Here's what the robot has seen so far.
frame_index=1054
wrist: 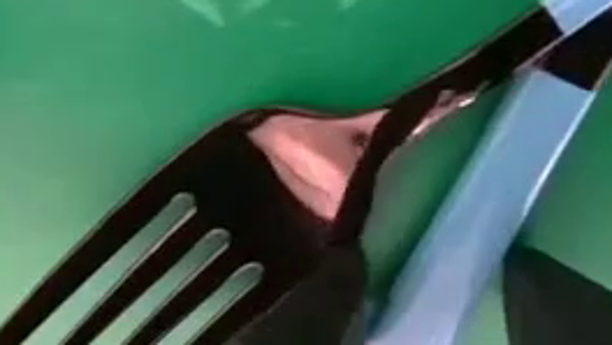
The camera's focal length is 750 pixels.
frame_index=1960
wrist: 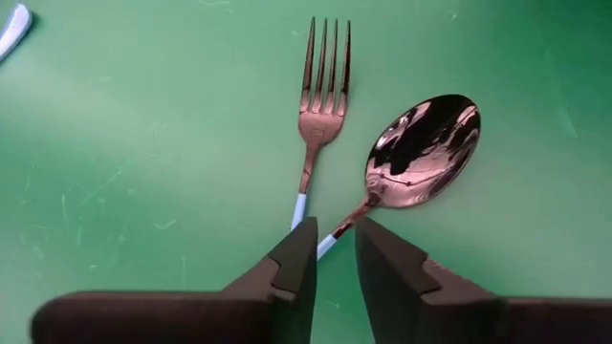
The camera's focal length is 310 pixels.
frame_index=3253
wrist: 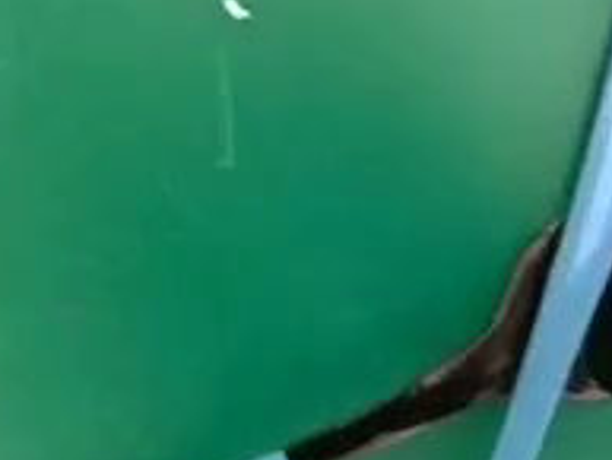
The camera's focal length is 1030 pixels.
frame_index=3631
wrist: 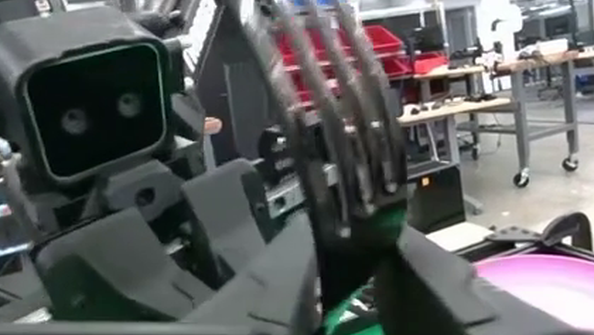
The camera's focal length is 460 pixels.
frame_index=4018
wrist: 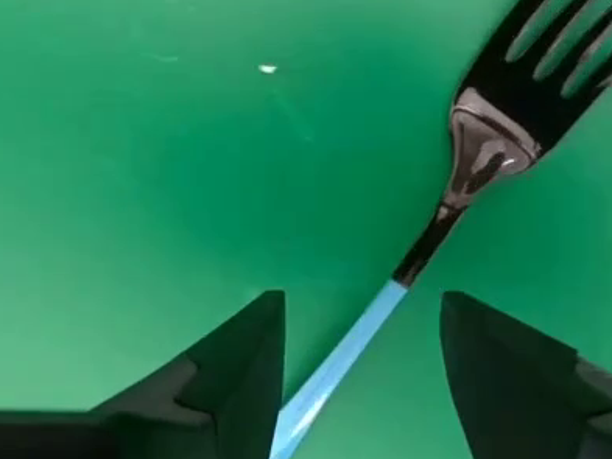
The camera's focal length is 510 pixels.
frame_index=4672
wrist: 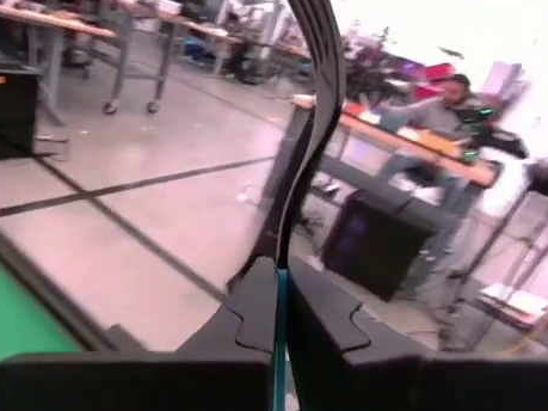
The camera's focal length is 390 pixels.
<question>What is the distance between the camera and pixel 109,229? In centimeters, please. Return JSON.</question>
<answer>{"result_cm": 193.4}</answer>
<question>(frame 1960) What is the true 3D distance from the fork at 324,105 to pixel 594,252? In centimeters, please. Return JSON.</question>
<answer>{"result_cm": 12.6}</answer>
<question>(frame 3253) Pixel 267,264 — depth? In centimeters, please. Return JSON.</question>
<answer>{"result_cm": 12.8}</answer>
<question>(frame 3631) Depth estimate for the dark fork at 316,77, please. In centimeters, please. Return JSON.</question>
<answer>{"result_cm": 8.0}</answer>
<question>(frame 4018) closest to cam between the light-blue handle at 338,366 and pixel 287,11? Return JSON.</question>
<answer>{"result": "pixel 287,11"}</answer>
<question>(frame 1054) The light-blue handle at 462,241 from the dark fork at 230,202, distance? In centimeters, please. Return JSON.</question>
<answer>{"result_cm": 2.9}</answer>
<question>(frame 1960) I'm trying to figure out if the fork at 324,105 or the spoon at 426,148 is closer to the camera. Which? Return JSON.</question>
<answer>{"result": "spoon"}</answer>
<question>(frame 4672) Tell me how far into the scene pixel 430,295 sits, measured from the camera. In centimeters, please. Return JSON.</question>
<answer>{"result_cm": 245.4}</answer>
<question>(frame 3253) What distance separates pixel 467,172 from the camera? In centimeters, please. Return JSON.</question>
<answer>{"result_cm": 12.5}</answer>
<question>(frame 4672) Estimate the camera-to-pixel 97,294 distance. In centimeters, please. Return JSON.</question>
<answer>{"result_cm": 152.6}</answer>
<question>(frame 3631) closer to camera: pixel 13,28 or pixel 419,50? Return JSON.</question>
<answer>{"result": "pixel 13,28"}</answer>
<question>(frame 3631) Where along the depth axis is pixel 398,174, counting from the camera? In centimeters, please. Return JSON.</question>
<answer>{"result_cm": 8.2}</answer>
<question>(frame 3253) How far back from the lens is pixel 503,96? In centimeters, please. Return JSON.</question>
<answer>{"result_cm": 12.4}</answer>
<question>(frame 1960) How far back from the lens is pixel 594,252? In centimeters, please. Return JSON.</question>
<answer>{"result_cm": 12.0}</answer>
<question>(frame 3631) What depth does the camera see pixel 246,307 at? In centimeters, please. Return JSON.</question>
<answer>{"result_cm": 6.2}</answer>
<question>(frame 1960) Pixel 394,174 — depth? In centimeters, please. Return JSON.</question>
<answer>{"result_cm": 12.8}</answer>
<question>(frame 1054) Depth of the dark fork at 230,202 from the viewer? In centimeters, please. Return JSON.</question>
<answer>{"result_cm": 9.5}</answer>
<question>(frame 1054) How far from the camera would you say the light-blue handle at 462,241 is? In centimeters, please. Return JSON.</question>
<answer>{"result_cm": 9.3}</answer>
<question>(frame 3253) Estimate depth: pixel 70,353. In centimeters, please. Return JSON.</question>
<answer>{"result_cm": 13.1}</answer>
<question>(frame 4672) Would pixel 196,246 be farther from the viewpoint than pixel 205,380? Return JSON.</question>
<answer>{"result": true}</answer>
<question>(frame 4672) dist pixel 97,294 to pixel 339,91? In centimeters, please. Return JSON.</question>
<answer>{"result_cm": 166.4}</answer>
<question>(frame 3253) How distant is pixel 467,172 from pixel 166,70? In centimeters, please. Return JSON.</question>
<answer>{"result_cm": 3.8}</answer>
